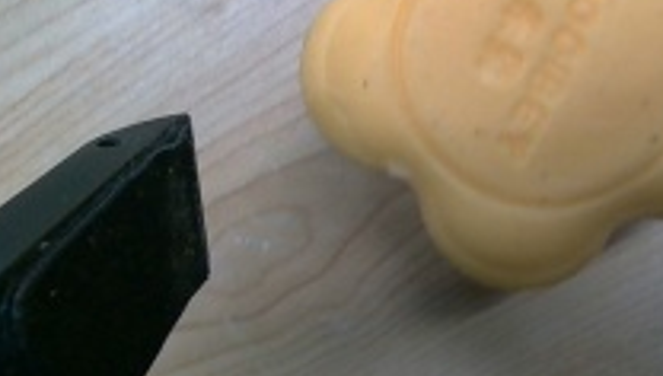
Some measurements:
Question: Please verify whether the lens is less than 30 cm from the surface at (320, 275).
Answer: yes

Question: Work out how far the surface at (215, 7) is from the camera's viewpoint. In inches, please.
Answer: 5.0

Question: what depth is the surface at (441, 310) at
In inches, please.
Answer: 5.1

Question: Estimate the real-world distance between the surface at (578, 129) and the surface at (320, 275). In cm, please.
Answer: 6.5

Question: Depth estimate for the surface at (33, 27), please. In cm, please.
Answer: 13.8

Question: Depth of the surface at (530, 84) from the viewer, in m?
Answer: 0.082

